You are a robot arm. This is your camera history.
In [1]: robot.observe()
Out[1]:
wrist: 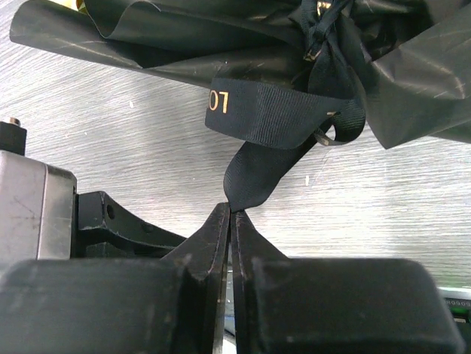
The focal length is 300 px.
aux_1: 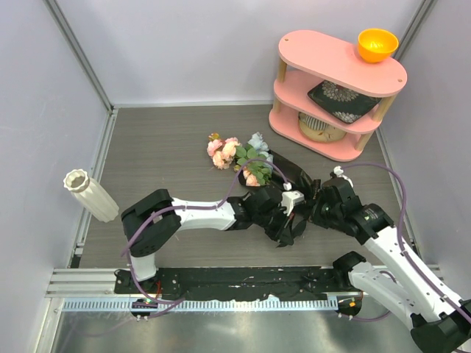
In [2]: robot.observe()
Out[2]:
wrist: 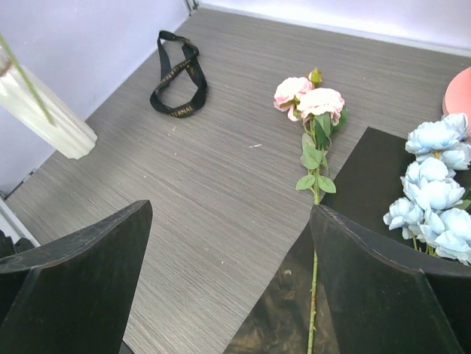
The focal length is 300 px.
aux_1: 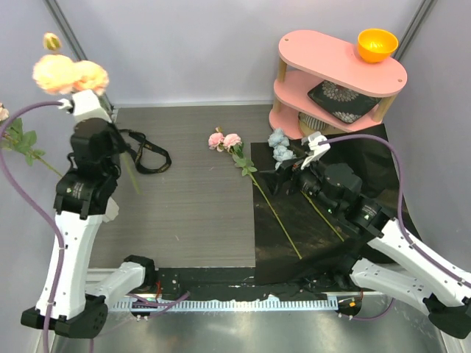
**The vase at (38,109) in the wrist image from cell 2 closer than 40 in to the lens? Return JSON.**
{"estimate": true}

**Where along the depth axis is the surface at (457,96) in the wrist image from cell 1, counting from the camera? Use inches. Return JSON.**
{"estimate_in": 4.9}

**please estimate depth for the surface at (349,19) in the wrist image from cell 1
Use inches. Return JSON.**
{"estimate_in": 5.9}

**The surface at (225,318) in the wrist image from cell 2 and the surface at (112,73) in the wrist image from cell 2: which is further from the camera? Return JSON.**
{"estimate": "surface at (112,73) in the wrist image from cell 2"}

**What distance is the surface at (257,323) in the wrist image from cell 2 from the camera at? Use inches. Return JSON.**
{"estimate_in": 15.3}

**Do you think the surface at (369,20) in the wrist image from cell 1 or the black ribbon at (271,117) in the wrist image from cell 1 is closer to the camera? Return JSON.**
{"estimate": "black ribbon at (271,117) in the wrist image from cell 1"}

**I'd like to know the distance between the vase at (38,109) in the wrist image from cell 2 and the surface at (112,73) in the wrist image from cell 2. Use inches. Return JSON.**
{"estimate_in": 11.6}

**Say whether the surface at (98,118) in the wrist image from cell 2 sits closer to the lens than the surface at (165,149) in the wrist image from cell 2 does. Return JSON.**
{"estimate": false}

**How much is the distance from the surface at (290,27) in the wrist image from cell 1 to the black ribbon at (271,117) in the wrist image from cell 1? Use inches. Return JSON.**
{"estimate_in": 3.9}

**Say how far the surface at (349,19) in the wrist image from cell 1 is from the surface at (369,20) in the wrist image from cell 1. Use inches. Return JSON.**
{"estimate_in": 1.2}

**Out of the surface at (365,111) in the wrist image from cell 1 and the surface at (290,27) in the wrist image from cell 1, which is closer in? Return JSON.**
{"estimate": "surface at (365,111) in the wrist image from cell 1"}

